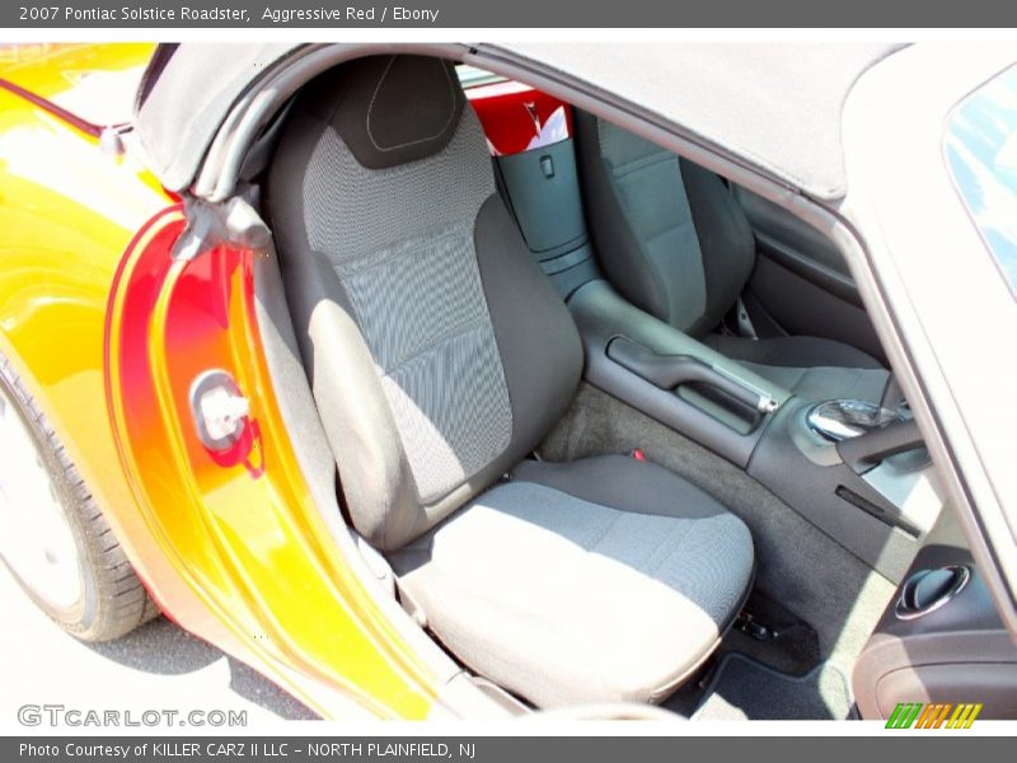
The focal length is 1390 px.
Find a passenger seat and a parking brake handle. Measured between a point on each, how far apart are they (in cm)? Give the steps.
Passenger seat: at (479, 407), depth ≈ 205.5 cm
Parking brake handle: at (684, 373), depth ≈ 220.5 cm
Difference across the image ≈ 32.7 cm
Depth difference = 220.5 − 205.5 = 15.0 cm
Total distance = √(difference across the image² + depth difference²) = √(32.7² + 15.0²) = 36.0 cm
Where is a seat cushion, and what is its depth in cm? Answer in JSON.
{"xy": [582, 581], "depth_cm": 195.1}
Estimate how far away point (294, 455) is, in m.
1.881
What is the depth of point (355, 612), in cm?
189.7
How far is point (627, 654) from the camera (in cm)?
183.2
